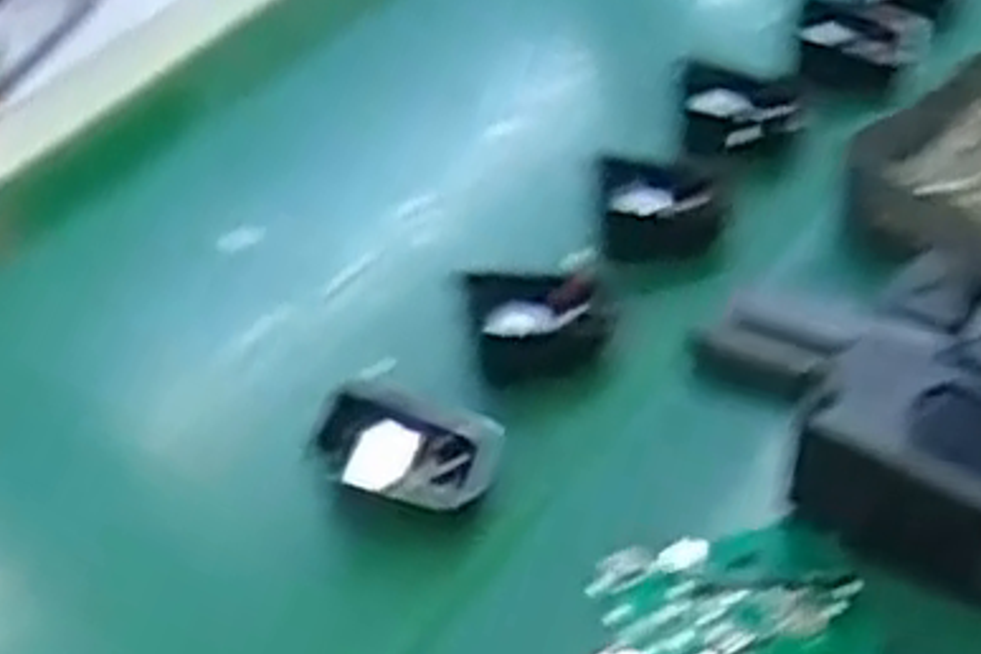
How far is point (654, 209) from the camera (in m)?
0.696
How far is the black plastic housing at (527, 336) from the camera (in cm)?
65.9
